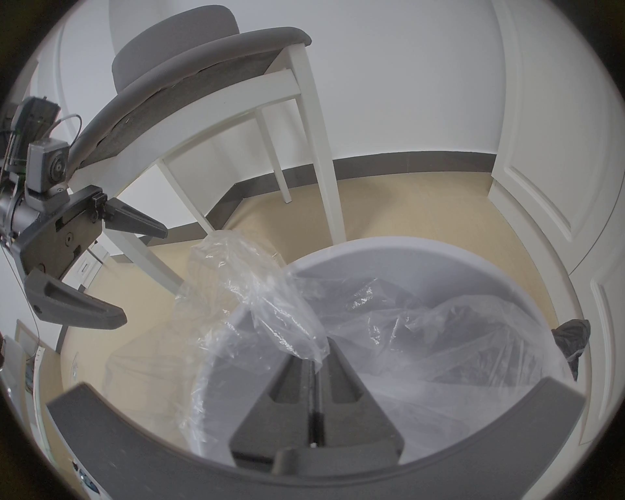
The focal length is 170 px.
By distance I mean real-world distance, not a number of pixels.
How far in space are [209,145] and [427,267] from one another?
33.87 inches

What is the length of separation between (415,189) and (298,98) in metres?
0.533

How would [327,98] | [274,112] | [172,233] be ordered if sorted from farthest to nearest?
[172,233] > [274,112] > [327,98]

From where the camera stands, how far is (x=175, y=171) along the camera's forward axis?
0.420 metres

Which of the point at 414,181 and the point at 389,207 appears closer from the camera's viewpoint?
the point at 389,207

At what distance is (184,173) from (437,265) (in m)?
0.707

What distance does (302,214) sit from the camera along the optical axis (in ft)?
1.971

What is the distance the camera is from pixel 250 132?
57.7cm

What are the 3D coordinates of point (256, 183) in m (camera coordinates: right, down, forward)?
(-0.265, -0.320, 0.753)

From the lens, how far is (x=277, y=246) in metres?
0.521

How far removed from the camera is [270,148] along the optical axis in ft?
1.700

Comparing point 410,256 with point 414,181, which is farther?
point 414,181

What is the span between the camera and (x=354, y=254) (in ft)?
0.400

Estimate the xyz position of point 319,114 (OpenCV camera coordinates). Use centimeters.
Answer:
(1.0, -19.5, 20.2)

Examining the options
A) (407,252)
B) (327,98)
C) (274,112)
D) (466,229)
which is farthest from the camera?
(274,112)

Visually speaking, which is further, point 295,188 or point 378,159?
point 295,188

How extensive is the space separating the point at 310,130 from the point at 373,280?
0.227m

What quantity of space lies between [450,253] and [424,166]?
0.709 m

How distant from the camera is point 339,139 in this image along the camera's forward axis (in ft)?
1.877

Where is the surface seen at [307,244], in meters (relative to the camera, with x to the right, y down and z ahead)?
(-0.015, -0.018, 0.492)

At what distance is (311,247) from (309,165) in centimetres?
40.2

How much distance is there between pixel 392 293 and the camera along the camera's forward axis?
128 mm

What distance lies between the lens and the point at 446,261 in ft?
0.324
